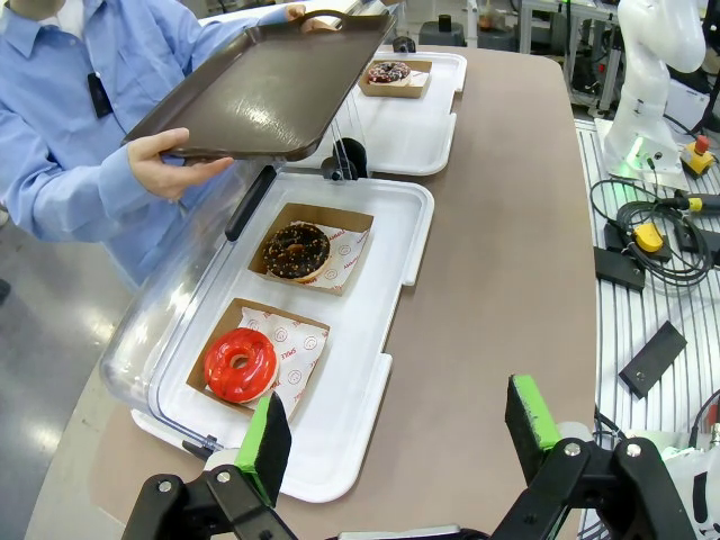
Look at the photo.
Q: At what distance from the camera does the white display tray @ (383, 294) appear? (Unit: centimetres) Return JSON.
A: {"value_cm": 51.8}
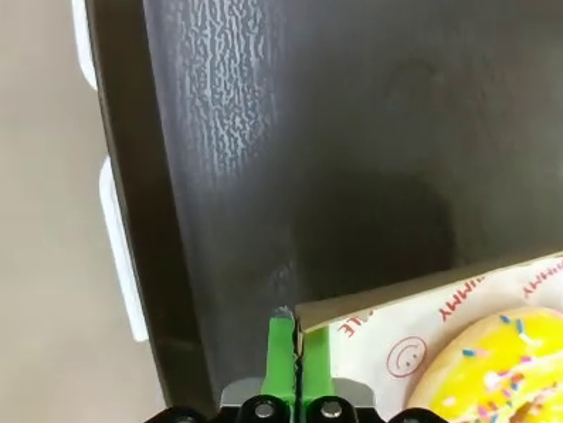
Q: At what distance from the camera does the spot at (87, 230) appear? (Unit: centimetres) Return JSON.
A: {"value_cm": 44.3}
